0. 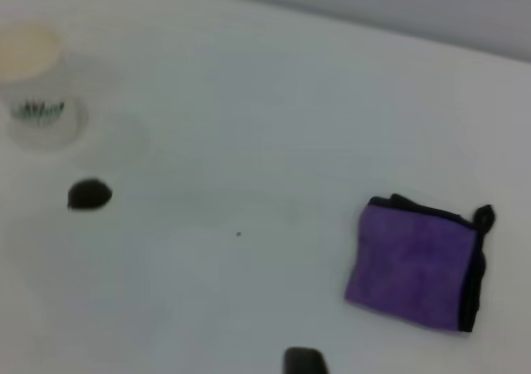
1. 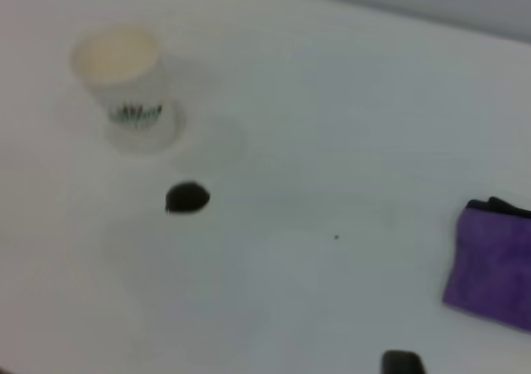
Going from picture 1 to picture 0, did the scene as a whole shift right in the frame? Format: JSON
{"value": "no"}
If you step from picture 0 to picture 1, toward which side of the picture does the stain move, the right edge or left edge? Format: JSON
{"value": "right edge"}
